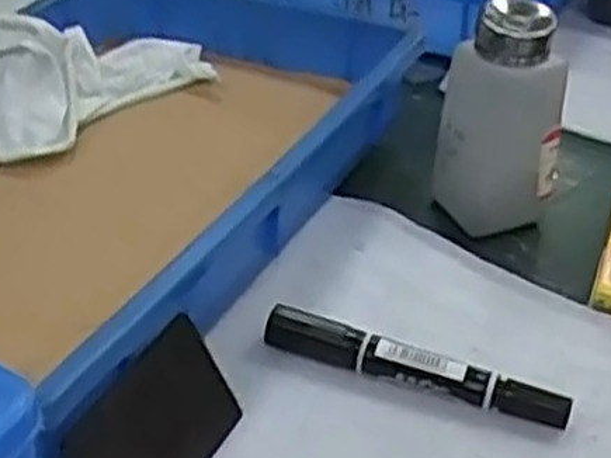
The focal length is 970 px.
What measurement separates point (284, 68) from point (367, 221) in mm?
148

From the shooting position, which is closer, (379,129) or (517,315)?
(517,315)

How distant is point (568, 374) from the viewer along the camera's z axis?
46.8 centimetres

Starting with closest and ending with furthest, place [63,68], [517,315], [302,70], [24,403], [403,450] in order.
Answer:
1. [24,403]
2. [403,450]
3. [517,315]
4. [63,68]
5. [302,70]

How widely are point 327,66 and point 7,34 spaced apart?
0.637 feet

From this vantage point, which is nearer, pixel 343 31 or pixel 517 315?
pixel 517 315

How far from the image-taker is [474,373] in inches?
17.33

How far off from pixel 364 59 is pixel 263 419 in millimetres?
265

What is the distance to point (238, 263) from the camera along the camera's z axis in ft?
1.580

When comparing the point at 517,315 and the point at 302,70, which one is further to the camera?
the point at 302,70

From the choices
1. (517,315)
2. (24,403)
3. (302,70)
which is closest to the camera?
(24,403)

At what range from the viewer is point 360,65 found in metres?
0.612

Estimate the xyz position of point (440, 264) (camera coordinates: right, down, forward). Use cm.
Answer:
(7.2, 1.9, 52.2)

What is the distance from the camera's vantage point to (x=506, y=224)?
0.556m

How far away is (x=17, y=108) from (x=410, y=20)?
296 millimetres

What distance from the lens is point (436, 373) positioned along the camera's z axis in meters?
0.443

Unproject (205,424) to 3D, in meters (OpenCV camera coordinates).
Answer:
(-0.043, 0.084, 0.417)

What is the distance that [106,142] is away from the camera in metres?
0.571

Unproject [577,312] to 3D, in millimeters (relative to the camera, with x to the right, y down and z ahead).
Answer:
(141, 43, 502)

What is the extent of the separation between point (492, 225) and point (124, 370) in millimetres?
250

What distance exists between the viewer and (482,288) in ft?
1.680

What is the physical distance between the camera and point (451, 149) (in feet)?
1.792

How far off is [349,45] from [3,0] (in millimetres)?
426
